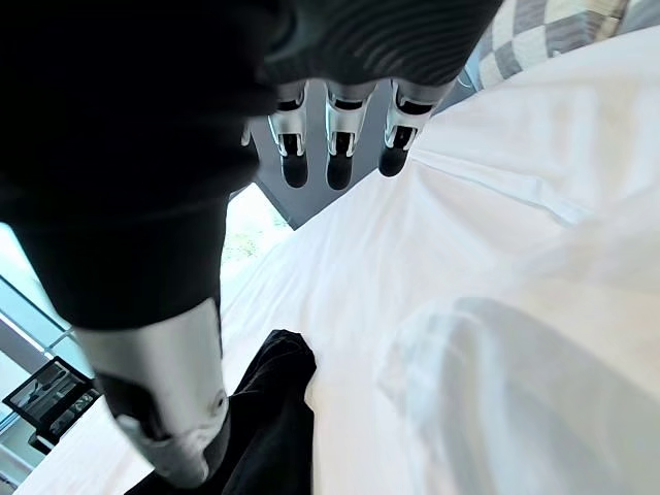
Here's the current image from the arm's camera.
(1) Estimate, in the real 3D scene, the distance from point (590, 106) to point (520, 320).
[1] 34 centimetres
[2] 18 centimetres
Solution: [1]
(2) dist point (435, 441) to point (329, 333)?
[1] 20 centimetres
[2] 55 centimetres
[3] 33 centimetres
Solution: [1]
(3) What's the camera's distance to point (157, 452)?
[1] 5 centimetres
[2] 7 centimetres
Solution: [2]
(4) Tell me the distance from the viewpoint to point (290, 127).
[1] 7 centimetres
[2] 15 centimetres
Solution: [2]
